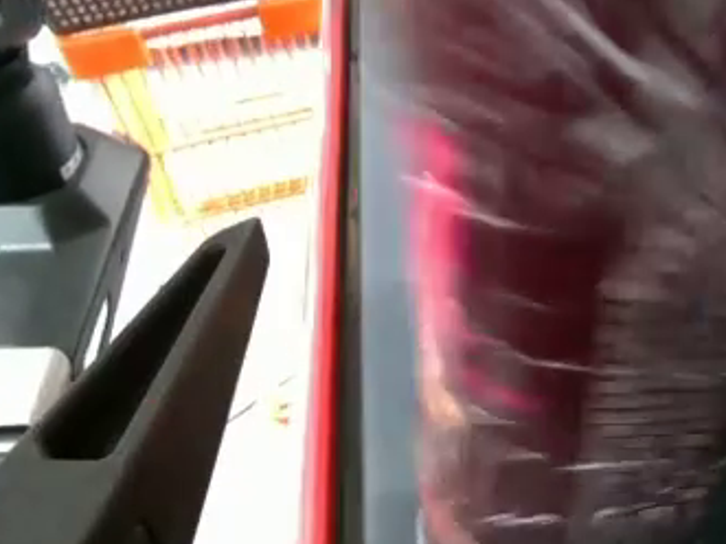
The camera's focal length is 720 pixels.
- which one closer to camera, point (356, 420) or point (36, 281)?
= point (356, 420)
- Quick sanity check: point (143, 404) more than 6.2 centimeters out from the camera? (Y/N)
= Y
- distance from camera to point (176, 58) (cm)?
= 75.9
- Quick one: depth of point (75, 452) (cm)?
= 8.8
